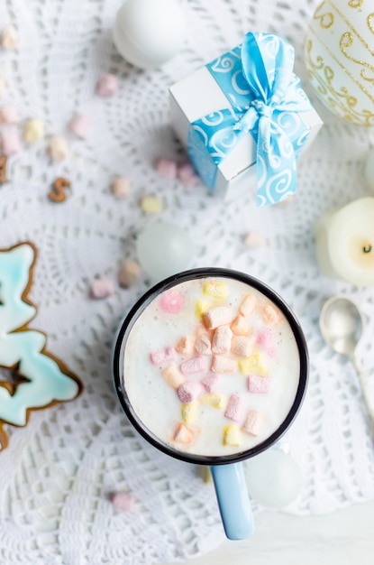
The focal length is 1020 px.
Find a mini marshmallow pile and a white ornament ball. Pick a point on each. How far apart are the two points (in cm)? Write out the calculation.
Mini marshmallow pile: at (218, 362), depth ≈ 43.5 cm
White ornament ball: at (273, 478), depth ≈ 47.5 cm
Offset across the image ≈ 6.3 cm
Depth offset = 47.5 - 43.5 = 4.0 cm
Straight-line distance = sqrt(offset across the image^2 + depth offset^2) = sqrt(6.3^2 + 4.0^2) = 7.5 cm
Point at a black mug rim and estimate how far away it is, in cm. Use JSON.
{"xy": [147, 301], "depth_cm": 43.6}
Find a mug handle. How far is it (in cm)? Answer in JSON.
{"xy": [233, 500], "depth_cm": 43.4}
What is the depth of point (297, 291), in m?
0.50
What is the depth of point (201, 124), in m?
0.45
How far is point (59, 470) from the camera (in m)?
0.49
